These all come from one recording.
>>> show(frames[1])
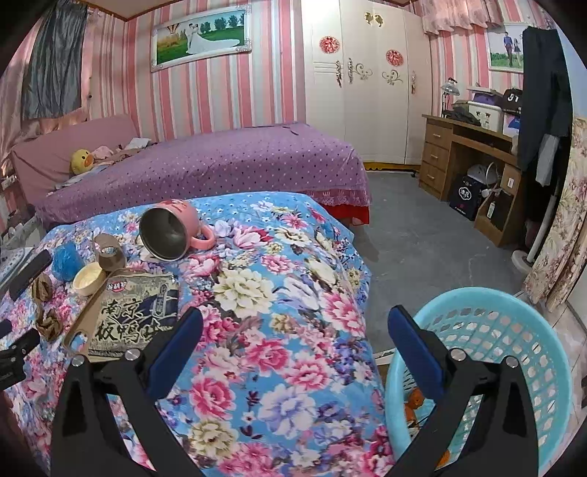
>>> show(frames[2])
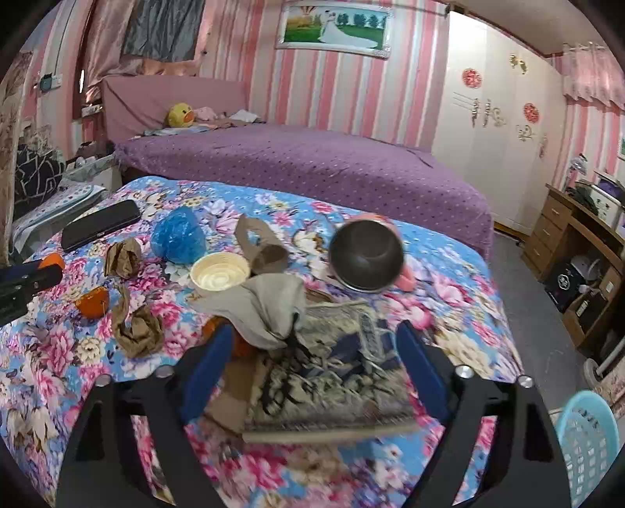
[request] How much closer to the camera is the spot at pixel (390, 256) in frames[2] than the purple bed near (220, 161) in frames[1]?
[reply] 633 mm
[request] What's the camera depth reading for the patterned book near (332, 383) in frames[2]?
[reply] 126 mm
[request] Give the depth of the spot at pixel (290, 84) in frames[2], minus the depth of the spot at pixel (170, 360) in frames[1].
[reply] 2225 mm
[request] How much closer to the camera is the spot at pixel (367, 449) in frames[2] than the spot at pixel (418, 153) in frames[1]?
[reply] 2165 mm
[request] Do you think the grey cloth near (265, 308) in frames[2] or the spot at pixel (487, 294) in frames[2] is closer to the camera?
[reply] the grey cloth near (265, 308) in frames[2]
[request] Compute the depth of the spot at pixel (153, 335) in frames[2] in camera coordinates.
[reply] 149 mm
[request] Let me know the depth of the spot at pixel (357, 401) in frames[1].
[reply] 126 mm
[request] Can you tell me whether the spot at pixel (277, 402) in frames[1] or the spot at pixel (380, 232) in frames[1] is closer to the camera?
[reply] the spot at pixel (277, 402) in frames[1]
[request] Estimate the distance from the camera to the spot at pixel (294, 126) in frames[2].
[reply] 2286 mm
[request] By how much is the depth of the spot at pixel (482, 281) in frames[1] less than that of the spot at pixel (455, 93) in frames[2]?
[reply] 659 mm
